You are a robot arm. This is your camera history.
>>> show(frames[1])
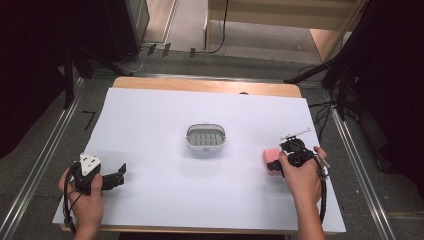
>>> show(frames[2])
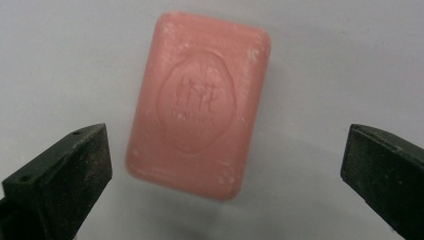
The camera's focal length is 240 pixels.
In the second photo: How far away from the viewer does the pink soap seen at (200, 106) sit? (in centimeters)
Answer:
9.7 centimeters
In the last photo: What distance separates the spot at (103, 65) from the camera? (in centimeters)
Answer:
12.6 centimeters
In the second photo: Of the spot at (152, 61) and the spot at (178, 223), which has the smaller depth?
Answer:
the spot at (152, 61)
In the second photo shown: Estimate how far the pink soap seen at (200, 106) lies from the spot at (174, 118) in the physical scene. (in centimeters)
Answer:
1.2 centimeters
